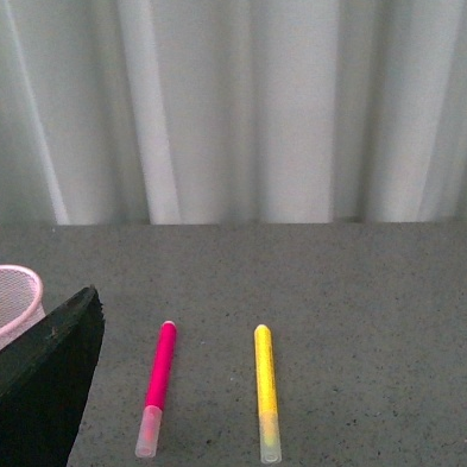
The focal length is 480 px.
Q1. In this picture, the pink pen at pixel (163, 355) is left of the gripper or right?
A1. Left

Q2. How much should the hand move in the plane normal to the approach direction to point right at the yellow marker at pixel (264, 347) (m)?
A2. Right: 0.005 m; down: 0.268 m

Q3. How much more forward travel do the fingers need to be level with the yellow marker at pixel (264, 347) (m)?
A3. 0.233 m

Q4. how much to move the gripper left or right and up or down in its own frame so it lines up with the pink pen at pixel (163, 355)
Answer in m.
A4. Left: 0.087 m; down: 0.269 m

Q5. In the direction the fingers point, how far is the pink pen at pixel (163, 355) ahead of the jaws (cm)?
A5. 22.3 cm

